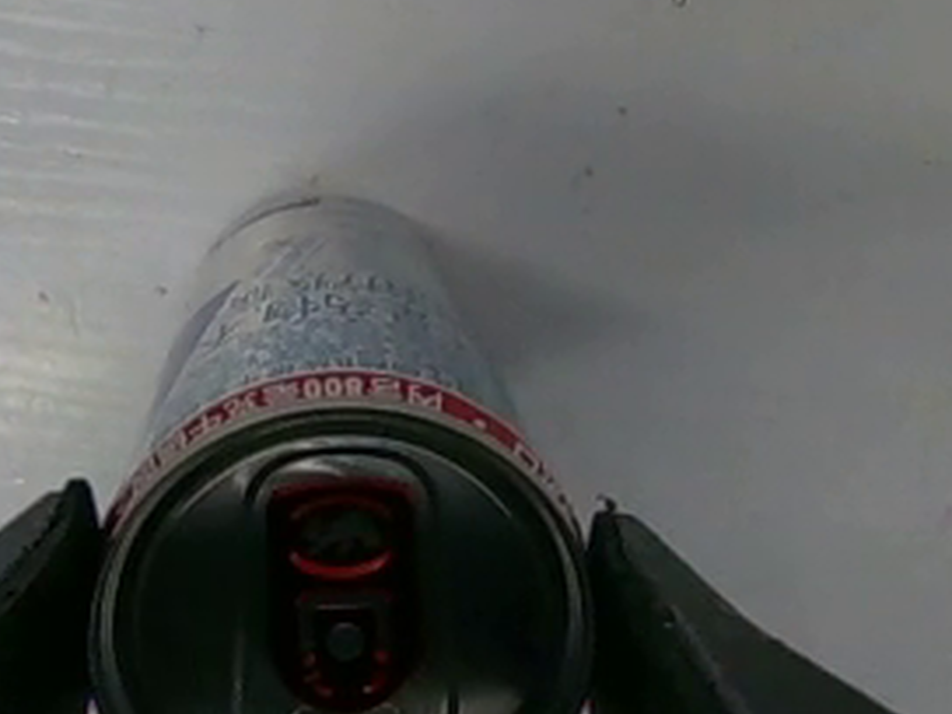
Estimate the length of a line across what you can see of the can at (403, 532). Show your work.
True span: about 4.5 cm
Endpoints: (113, 532), (579, 532)
Apparent span = 579 - 113 = 466 px
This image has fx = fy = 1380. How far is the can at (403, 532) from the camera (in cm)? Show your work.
Depth = focal length * true span / apparent span = 1380 * 4.5 / 466 = 13.3 cm
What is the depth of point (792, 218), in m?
0.267
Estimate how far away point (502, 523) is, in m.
0.134
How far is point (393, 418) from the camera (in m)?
0.130
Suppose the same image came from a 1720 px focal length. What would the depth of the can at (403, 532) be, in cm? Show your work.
Depth = focal length * true span / apparent span = 1720 * 4.5 / 466 = 16.6 cm
